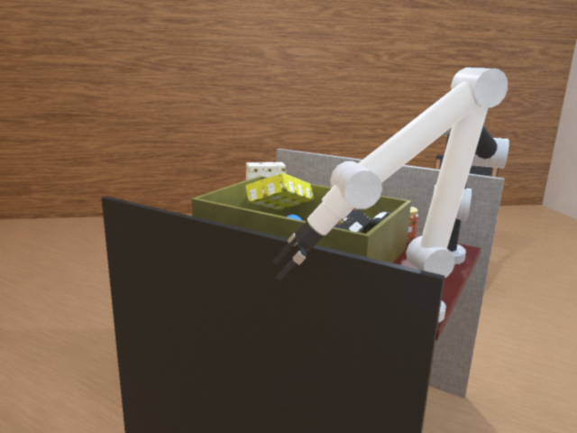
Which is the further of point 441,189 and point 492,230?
point 492,230

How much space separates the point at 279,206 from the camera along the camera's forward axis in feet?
5.588

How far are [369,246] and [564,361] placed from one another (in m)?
1.846

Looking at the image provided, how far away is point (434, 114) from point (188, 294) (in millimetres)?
832

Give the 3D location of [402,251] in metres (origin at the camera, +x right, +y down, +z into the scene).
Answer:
(0.382, 0.116, 1.566)

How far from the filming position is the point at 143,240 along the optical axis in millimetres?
1396

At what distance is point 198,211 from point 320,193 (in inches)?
18.01

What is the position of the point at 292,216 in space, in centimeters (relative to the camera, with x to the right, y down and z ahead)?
(1.3, -0.1, 154.7)

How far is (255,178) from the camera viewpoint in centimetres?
178.6

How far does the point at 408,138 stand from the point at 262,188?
677mm

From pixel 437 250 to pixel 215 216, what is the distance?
69.6 centimetres

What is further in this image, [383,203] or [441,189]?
[383,203]

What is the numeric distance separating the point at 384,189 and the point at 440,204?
1012 mm

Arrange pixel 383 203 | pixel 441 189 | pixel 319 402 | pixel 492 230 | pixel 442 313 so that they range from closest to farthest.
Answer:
pixel 441 189 < pixel 442 313 < pixel 319 402 < pixel 383 203 < pixel 492 230

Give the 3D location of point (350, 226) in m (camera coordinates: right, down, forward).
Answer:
(0.187, 0.031, 1.412)

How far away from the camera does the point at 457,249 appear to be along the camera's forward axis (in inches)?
59.56

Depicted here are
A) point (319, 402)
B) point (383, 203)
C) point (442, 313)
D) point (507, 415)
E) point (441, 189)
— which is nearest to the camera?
point (441, 189)

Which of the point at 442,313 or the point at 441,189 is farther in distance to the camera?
the point at 442,313

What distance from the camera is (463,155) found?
1.032 m

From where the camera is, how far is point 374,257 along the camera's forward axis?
1300 mm

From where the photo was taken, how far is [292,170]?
228.8cm

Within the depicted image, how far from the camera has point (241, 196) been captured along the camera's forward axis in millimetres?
1719

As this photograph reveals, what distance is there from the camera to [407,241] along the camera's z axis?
164.7 cm
